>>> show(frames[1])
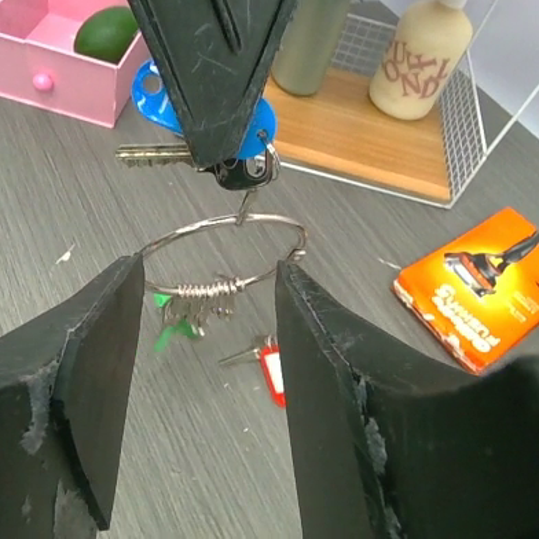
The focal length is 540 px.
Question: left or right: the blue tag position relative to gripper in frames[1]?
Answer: Left

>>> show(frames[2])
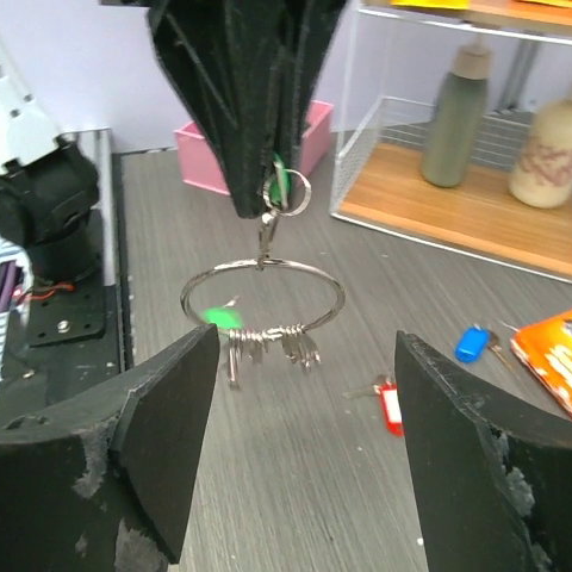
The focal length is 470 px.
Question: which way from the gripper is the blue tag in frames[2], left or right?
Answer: Right

